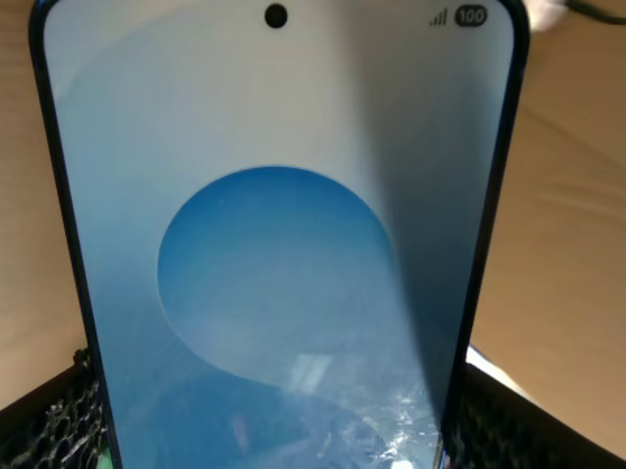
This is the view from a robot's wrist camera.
How much distance separates the camera from the point at [228, 244]? Answer: about 77 mm
Can you tell how far the point at [506, 78] is from the camera? Answer: about 69 mm
Less than 40 mm from the camera: is that where the point at [214, 368] is? Yes or no? Answer: no
From the camera's point of view, is the point at [381, 357] more than 50 mm away? Yes or no? Answer: yes
I'd like the distance from the camera to the point at [338, 339]. Answer: about 85 mm
Tell me how far into the scene the point at [472, 168] sits, measured from the camera. Answer: about 75 mm
